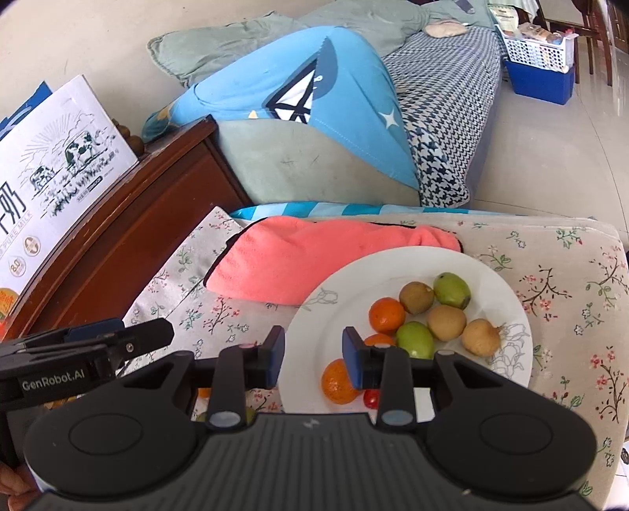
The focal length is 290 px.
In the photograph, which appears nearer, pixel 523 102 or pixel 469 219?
pixel 469 219

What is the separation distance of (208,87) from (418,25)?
1.439 metres

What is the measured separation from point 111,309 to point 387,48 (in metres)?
1.229

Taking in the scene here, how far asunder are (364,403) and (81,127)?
521 millimetres

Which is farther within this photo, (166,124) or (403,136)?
(166,124)

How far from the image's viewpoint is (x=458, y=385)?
0.065m

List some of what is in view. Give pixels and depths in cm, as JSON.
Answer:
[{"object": "blue cushion", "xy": [307, 90], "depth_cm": 29.7}, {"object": "white plate", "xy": [338, 291], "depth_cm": 27.5}, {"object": "small red fruit", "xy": [370, 399], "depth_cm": 18.5}, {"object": "folded pink towel", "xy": [315, 256], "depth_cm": 30.9}]

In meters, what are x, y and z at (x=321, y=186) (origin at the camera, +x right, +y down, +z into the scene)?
(0.017, -0.116, 0.421)

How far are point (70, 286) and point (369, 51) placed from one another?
1.592 ft

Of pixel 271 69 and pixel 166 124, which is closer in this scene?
pixel 271 69

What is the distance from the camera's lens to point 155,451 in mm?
42

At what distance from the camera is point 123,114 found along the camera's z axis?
0.598 m

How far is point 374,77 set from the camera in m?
0.262

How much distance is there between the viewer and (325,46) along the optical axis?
0.247 meters

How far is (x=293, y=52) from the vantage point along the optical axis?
0.883ft

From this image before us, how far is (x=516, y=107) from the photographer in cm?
101.1

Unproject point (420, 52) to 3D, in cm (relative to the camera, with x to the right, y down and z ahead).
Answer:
(40.8, -78.5, 81.4)

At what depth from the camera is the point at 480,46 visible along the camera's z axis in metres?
0.772
